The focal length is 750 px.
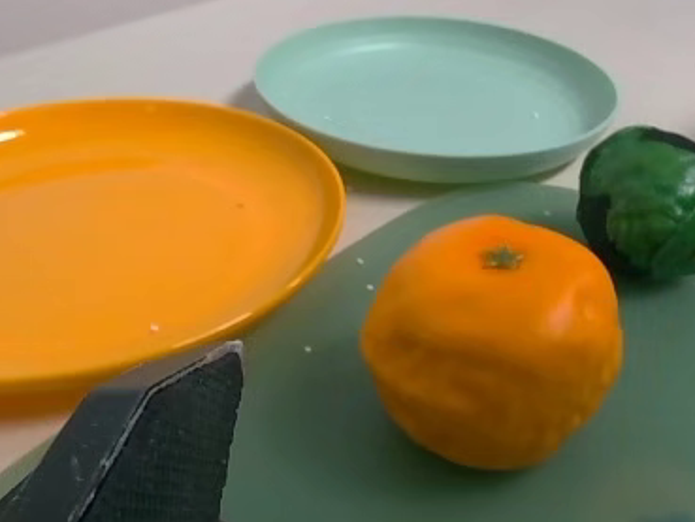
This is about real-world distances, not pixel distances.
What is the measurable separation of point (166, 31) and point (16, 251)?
27.0 centimetres

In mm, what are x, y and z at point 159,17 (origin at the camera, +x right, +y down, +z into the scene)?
(-131, -171, 552)

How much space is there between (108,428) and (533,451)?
0.142m

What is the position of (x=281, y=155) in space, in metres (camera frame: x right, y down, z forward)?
(-0.029, -0.048, 0.347)

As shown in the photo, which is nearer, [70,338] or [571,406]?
[571,406]

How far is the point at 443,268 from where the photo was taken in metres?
0.193

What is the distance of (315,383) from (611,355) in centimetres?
9.4

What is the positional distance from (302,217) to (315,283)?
38 millimetres

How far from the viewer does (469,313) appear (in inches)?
7.11

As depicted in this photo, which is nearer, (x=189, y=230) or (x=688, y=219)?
(x=688, y=219)

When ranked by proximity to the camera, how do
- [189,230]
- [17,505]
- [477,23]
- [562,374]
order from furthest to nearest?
[477,23] > [189,230] > [562,374] > [17,505]

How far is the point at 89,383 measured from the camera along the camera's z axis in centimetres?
23.0

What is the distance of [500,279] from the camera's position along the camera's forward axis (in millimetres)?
187

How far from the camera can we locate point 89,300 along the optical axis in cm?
27.5

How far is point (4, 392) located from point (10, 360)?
0.022 meters

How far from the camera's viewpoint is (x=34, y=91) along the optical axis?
1.432ft

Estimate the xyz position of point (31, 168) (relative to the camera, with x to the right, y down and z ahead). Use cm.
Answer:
(-13.9, -4.1, 35.1)

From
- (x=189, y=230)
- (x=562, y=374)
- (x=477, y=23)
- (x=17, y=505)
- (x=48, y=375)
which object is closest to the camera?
(x=17, y=505)

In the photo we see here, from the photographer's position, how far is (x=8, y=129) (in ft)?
1.173

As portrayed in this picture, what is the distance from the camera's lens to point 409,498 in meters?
0.199

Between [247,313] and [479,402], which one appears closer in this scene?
[479,402]

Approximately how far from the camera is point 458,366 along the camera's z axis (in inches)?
7.04
